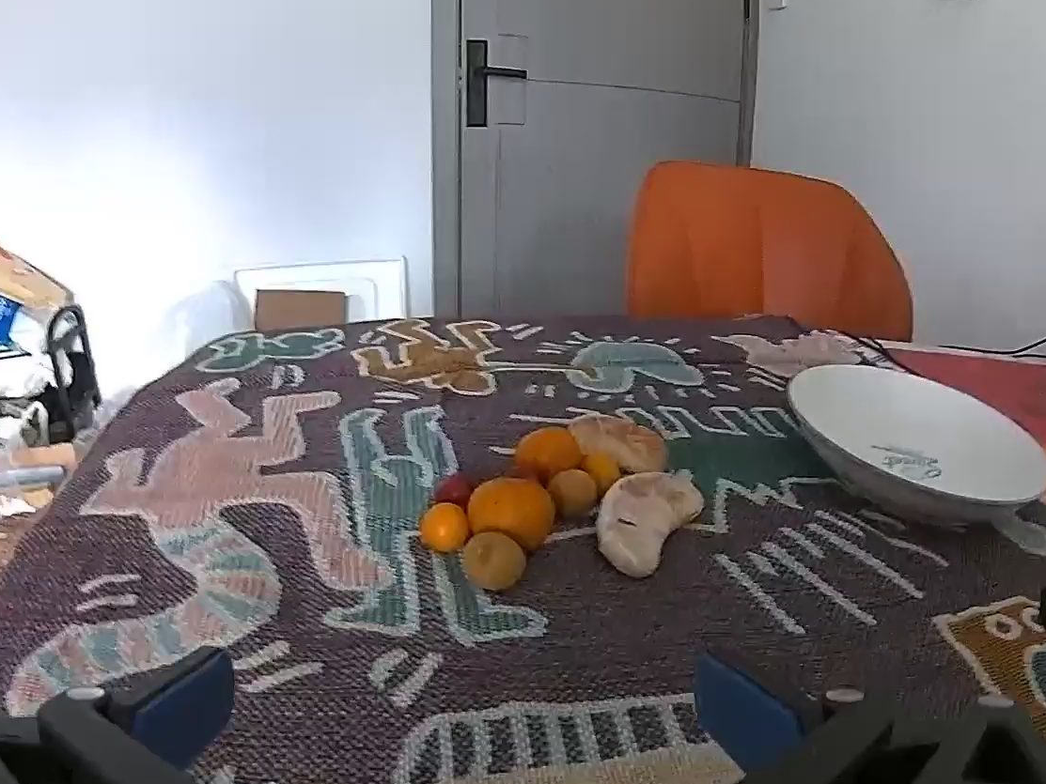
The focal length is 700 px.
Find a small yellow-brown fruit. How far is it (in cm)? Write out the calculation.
Pixel: (493, 561)
Opposite edges: (470, 538), (515, 582)
Size in the image = √((515 - 470)² + (582 - 538)²) = 63 px
Physical size ≈ 2.9 cm
Depth = focal length · physical size / size in the image = 700 · 2.9 / 63 = 32.2 cm
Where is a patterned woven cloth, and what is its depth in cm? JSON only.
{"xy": [248, 505], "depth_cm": 37.4}
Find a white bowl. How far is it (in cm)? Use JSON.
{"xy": [916, 446], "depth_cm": 44.6}
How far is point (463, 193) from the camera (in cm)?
171.3
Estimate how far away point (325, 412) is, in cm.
48.7
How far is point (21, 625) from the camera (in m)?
0.286
